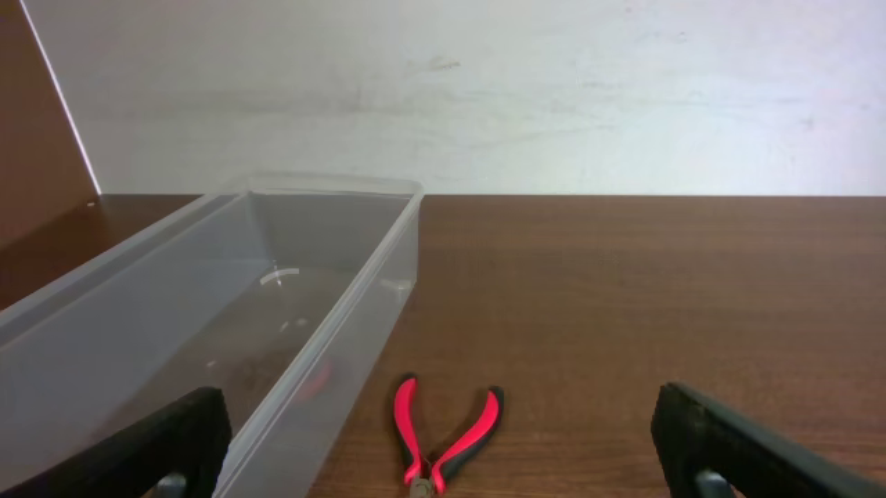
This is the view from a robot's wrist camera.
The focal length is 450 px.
Operator: sideways offset the pliers vs gripper
Use metres.
Robot: Right: 0.012m
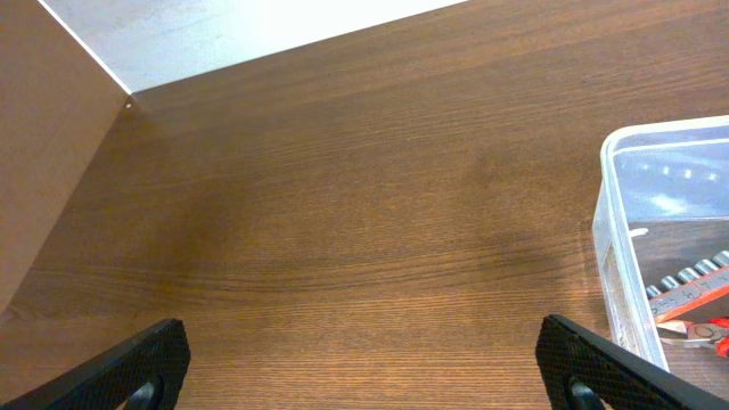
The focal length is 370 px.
Operator: sideways offset the pliers vs gripper
Use metres.
Robot: Right: 0.222m
